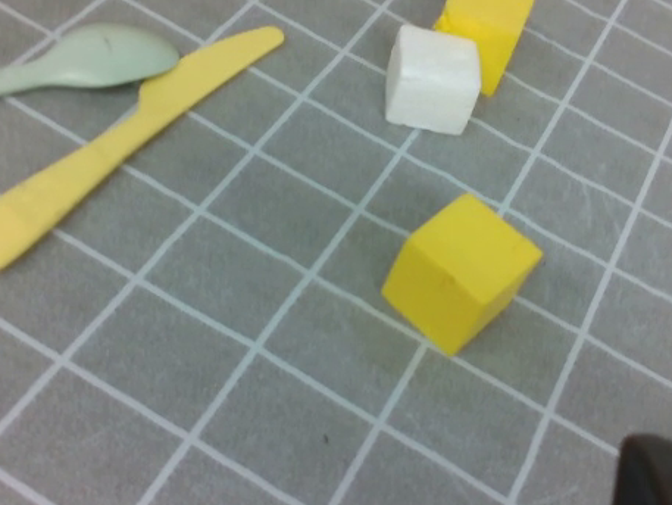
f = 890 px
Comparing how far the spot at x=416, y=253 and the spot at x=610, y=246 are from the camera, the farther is the spot at x=610, y=246.
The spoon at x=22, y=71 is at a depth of 14 inches.
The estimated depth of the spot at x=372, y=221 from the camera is 14 inches.
